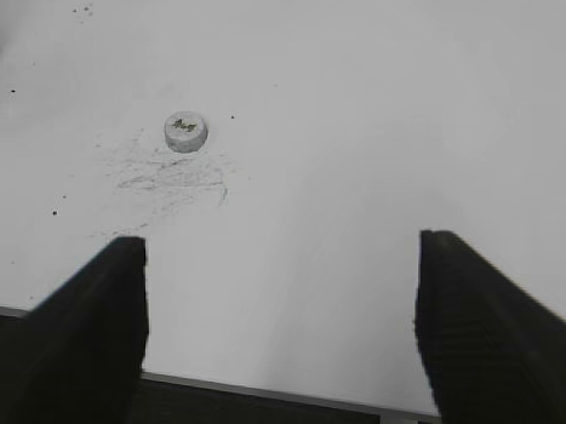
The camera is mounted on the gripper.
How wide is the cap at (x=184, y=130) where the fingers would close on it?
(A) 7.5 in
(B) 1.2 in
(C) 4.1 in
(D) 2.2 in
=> B
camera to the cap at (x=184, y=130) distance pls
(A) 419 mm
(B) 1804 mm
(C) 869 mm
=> A
